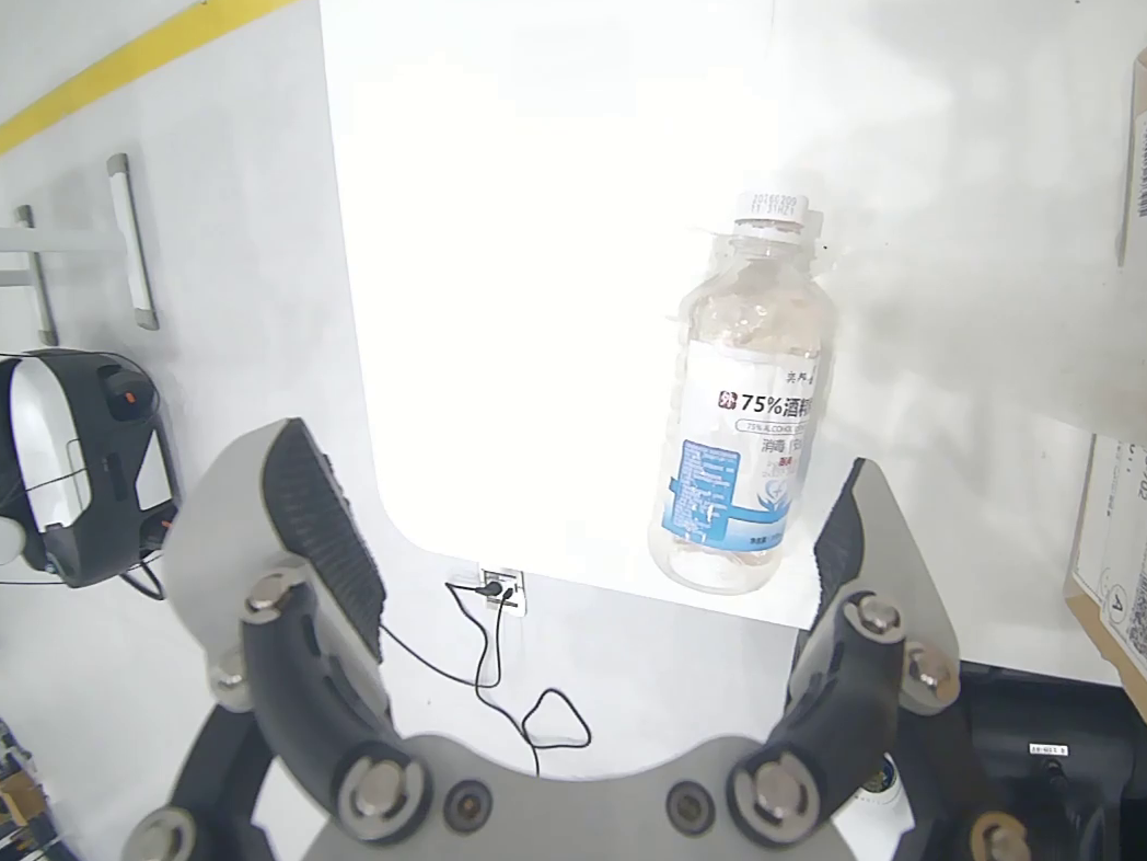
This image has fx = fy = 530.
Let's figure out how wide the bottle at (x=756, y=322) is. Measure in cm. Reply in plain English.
It measures about 5.8 cm.

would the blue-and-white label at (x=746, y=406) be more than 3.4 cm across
Yes.

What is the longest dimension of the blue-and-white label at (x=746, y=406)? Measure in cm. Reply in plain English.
It comes to about 8.7 cm.

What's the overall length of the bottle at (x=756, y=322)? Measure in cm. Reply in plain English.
I'd say 17.7 cm.

